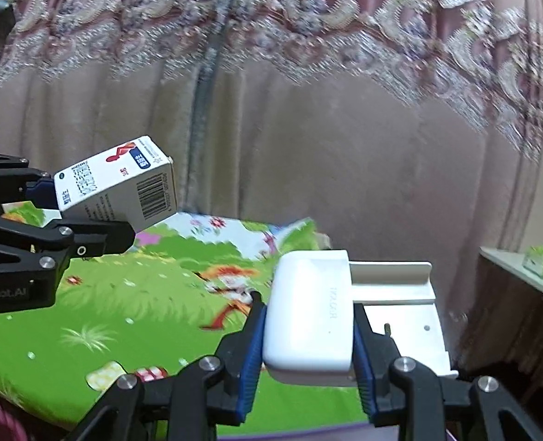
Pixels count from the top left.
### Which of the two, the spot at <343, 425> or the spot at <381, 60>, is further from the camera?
spot at <381, 60>

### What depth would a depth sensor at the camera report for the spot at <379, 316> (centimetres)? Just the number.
12.2

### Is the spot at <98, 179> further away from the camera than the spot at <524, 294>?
no

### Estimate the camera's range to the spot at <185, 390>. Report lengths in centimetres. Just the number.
6.3

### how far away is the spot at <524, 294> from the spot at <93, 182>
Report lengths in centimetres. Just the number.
148.6

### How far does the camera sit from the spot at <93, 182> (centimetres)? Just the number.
12.9

